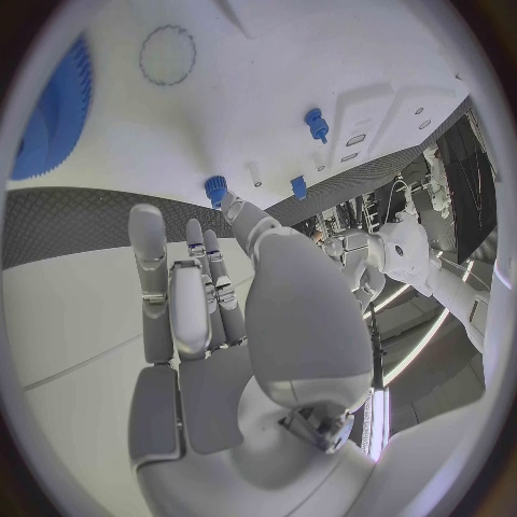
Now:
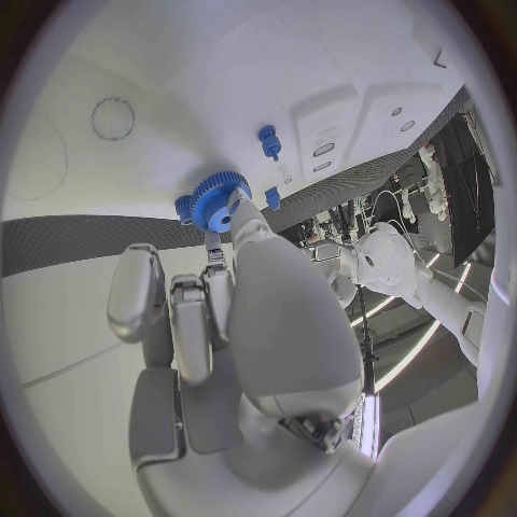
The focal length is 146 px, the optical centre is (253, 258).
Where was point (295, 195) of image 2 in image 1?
[319, 185]
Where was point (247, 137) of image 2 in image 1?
[294, 117]
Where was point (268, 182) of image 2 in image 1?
[298, 170]
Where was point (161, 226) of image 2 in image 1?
[182, 212]
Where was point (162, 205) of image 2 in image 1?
[188, 185]
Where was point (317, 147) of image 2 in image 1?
[351, 136]
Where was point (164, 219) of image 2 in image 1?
[186, 203]
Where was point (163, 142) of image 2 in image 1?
[215, 103]
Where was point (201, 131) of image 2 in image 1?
[258, 100]
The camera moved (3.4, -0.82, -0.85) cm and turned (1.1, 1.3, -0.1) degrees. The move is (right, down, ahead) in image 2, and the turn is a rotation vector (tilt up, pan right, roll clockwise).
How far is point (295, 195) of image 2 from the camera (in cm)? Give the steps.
In image 1: (319, 185)
Lens distortion: too large to triangulate
Estimated depth ≈ 27.0 cm
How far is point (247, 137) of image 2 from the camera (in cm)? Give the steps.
In image 1: (294, 117)
Lens distortion: too large to triangulate
Estimated depth ≈ 9.5 cm
